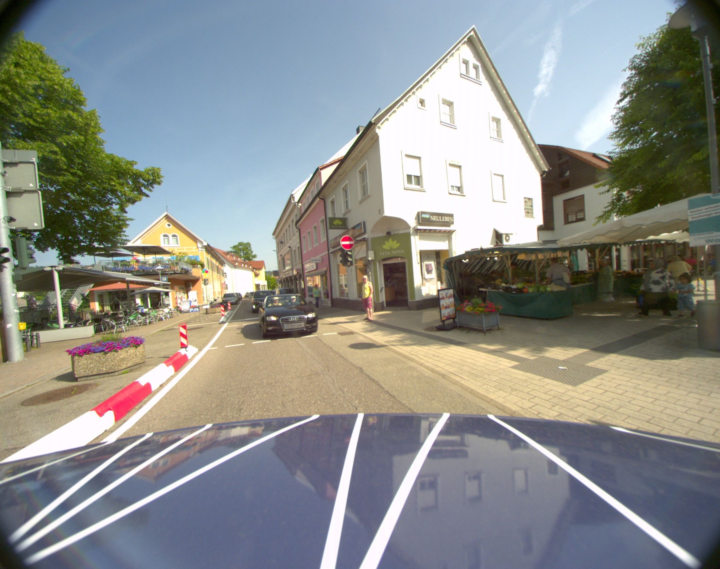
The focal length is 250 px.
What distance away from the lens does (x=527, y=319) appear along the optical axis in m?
7.45

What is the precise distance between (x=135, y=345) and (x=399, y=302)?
11.8 metres

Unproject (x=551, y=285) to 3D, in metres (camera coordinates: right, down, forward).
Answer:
(6.55, -0.07, 8.72)

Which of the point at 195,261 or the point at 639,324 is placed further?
the point at 195,261

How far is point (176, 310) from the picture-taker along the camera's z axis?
1999 cm

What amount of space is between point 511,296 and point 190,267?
32245 millimetres

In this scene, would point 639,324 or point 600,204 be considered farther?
point 600,204

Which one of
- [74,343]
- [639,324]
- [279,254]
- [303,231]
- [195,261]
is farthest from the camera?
[279,254]

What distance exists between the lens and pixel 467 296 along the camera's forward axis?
11961 mm

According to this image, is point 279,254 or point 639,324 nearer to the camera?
point 639,324

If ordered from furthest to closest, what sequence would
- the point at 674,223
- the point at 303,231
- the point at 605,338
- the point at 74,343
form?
the point at 303,231 > the point at 74,343 > the point at 605,338 > the point at 674,223

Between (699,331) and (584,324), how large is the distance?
113 inches

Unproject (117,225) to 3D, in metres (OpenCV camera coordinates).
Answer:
(-13.34, -3.39, 13.85)

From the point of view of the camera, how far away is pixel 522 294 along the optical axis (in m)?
7.55

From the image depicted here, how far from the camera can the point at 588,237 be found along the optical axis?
19.7ft

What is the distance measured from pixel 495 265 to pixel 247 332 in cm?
1134

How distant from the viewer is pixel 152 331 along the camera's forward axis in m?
12.8

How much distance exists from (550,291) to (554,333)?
1.55 m

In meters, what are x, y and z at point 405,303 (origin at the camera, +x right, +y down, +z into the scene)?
(2.38, 0.89, 13.62)

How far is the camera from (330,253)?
634 inches

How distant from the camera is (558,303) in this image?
708 centimetres

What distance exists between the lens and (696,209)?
436 cm

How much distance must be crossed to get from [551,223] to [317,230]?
16759 mm
